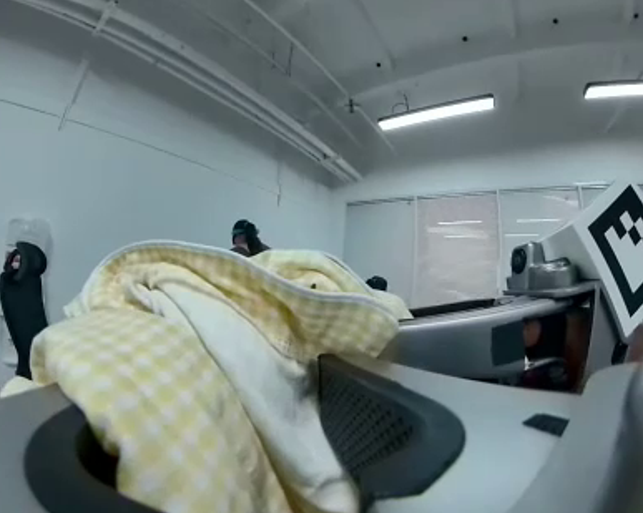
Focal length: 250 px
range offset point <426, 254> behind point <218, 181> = 3.5 feet
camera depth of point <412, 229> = 10.9 feet
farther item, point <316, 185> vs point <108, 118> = point <316, 185>
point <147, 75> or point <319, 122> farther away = point <319, 122>
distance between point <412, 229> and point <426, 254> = 1.2 feet
